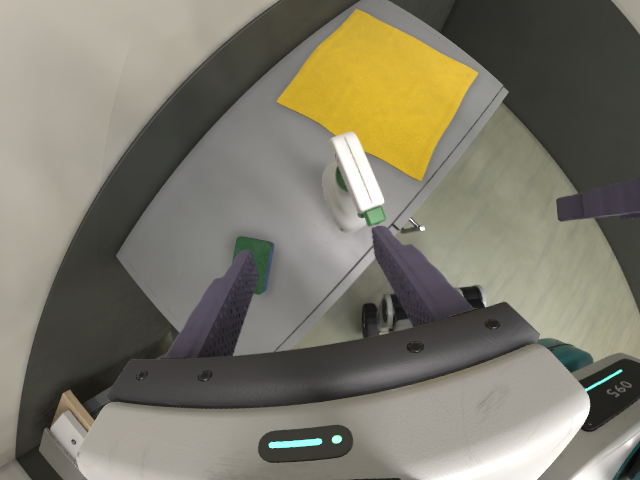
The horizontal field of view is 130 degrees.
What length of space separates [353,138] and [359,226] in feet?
0.565

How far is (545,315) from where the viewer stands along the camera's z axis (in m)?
1.290

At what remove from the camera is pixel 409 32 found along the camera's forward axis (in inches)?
20.11

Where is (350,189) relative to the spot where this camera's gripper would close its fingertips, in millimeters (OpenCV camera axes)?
(32, -54, 39)

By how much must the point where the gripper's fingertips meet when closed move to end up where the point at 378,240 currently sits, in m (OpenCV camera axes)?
(0.043, -0.009, -0.025)

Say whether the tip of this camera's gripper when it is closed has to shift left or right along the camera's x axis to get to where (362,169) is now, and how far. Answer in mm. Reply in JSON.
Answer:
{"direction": "right", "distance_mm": 42}

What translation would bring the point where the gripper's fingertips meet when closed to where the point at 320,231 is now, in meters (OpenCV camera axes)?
(0.006, -0.025, 0.301)

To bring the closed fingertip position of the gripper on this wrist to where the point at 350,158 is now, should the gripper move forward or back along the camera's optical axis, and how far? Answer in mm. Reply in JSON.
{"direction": "forward", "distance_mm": 34}

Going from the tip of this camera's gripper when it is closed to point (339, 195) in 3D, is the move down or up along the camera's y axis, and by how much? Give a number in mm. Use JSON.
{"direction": "up", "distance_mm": 63}

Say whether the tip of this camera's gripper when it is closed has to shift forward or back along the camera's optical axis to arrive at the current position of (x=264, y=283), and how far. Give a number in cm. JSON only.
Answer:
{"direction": "forward", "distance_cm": 27.6}

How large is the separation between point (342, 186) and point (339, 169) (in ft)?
0.070

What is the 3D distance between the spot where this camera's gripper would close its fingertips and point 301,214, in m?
0.310

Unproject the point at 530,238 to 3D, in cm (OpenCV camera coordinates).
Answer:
(120.3, -0.9, 130.7)

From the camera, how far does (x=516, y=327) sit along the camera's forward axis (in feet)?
0.206

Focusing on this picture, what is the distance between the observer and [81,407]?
1.833ft

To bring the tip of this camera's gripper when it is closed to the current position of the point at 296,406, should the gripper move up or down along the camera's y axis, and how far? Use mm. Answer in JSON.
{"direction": "down", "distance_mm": 28}

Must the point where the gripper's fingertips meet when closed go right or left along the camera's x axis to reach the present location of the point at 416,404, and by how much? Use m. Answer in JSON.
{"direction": "right", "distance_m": 0.025}

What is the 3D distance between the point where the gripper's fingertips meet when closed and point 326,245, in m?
0.301

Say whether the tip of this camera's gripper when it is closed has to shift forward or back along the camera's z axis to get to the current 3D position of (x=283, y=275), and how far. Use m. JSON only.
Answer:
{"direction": "forward", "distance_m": 0.303}

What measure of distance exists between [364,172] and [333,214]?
0.168 meters
